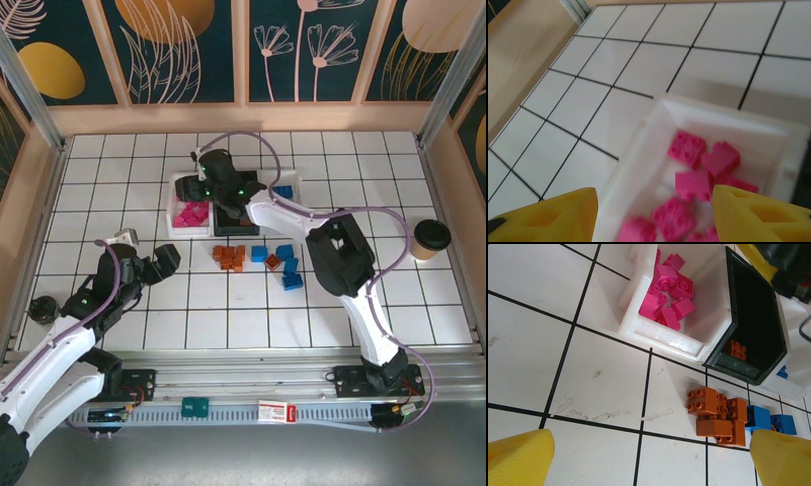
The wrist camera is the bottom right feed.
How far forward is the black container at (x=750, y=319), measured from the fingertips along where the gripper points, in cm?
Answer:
~28.4 cm
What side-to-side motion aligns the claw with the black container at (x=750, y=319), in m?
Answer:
Right by 0.178 m
